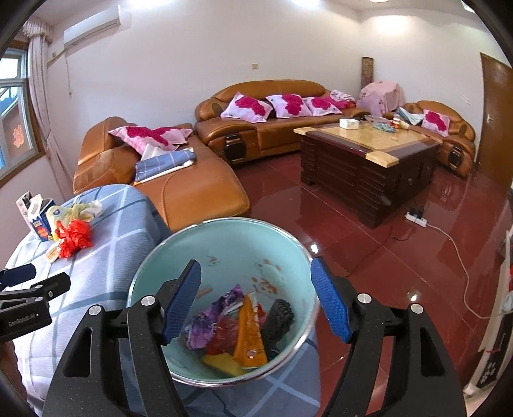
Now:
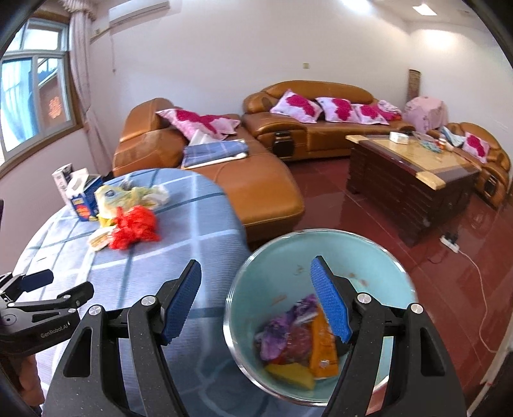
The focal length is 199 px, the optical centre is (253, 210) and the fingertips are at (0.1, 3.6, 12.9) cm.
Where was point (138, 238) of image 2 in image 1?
[77, 246]
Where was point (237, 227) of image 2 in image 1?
[145, 226]
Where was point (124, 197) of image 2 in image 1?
[67, 214]
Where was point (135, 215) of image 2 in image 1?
[72, 227]
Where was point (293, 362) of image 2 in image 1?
[224, 352]
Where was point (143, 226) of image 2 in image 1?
[78, 235]
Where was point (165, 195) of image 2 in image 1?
[100, 208]
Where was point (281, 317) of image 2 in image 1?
[208, 308]
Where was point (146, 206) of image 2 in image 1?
[84, 219]
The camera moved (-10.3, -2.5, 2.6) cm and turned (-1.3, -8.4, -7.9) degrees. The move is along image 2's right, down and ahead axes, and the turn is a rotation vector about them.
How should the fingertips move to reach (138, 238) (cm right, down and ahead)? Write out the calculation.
Same point in image 1: (77, 246)
Lens distortion: large, but it has little effect on this depth
Corrected for the turn = (77, 246) rotated by (1.3, 8.4, 7.9) degrees = (121, 218)
Parallax in y = 218 − 238 = -20 px
Pixels from centre = 218 − 210 = 8 px
Depth = (focal length × move down − pixels from centre × move ahead) ÷ parallax = (199 × (-2.5) − 8 × 2.6) ÷ (-20) = (-497.5 − 20.8) ÷ (-20) = -518.3 ÷ (-20) = 25.9 cm
Right of the camera ≈ -17.2 cm
Down from the camera ≈ 4.1 cm
From the fingertips = (right, down, depth) − fingertips = (-17.2, 4.1, 25.9) − (0.1, 3.6, 12.9) = (-17.3, 0.5, 13.0) cm
Between the fingers? no
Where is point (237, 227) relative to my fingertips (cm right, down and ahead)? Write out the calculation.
Same point in image 1: (145, 226)
Lens distortion: too large to triangulate
Depth ≈ 27.0 cm
Right of the camera ≈ -2.3 cm
Down from the camera ≈ 2.2 cm
From the fingertips = (right, down, depth) − fingertips = (-2.3, 2.2, 27.0) − (0.1, 3.6, 12.9) = (-2.4, -1.4, 14.1) cm
Between the fingers? no
